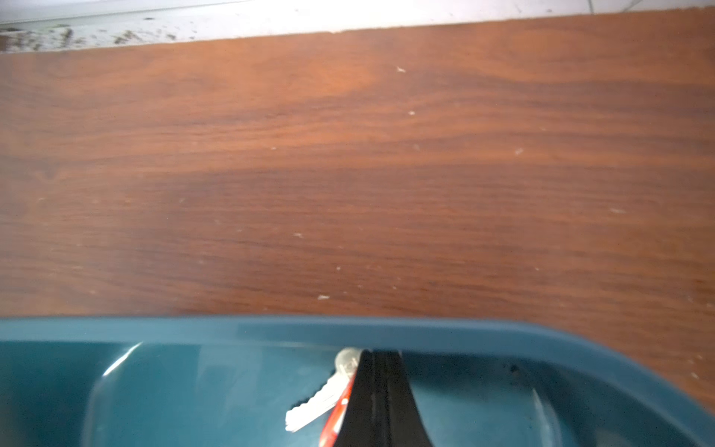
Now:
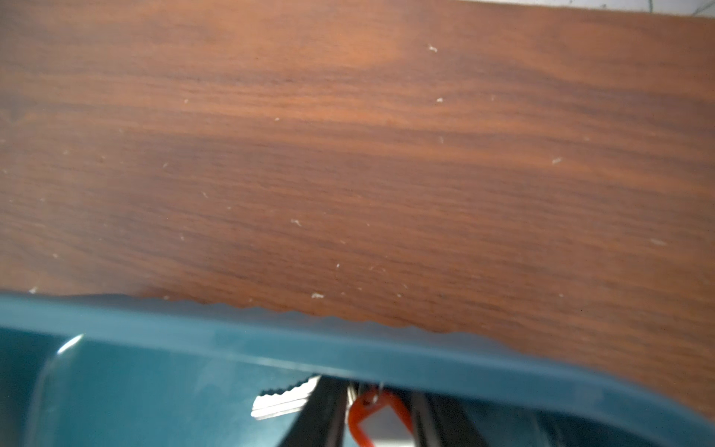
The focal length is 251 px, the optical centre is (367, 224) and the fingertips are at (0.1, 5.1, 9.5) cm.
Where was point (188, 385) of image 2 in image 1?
[221, 396]
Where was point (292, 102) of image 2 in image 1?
[285, 132]
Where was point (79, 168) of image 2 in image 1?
[107, 213]
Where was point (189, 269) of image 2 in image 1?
[209, 288]
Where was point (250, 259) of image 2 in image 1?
[261, 272]
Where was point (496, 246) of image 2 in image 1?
[475, 233]
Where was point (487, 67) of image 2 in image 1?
[449, 79]
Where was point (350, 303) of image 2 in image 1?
[352, 300]
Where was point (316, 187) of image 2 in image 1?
[313, 202]
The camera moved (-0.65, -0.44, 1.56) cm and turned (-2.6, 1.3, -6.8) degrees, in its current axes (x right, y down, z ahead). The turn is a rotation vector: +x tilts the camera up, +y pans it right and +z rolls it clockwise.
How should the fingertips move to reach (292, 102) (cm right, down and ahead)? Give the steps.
Match in image 1: (285, 132)
Lens distortion: small
Without the rotation = (285, 132) rotated by (2.6, -1.3, 6.8) degrees = (290, 108)
Disparity in y = 108 - 102 = 6 px, too small to triangulate
Estimated depth ≈ 13.0 cm
Right of the camera ≈ -3.9 cm
Down from the camera ≈ -5.9 cm
From the fingertips = (right, down, depth) - fingertips = (-3.9, -5.9, 13.0) - (0.1, 5.1, 9.5) = (-4.0, -11.0, 3.5) cm
Between the fingers? no
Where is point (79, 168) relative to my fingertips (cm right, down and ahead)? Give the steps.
Match in image 1: (107, 213)
Lens distortion: small
Without the rotation = (107, 213) rotated by (2.6, -1.3, 6.8) degrees = (97, 169)
Disparity in x = 97 - 79 = 18 px
Pixels from centre = 97 - 367 = -270 px
Depth = (focal length * move right - pixels from centre * move ahead) / disparity = (251 * (-0.65) - (-270) * 1.56) / 18 = (-163.15 - (-421.2)) / 18 = 258.05 / 18 = 14.3 cm
Right of the camera ≈ -16.5 cm
Down from the camera ≈ -2.9 cm
From the fingertips = (right, down, depth) - fingertips = (-16.5, -2.9, 14.3) - (0.1, 5.1, 9.5) = (-16.6, -8.0, 4.8) cm
Between the fingers? no
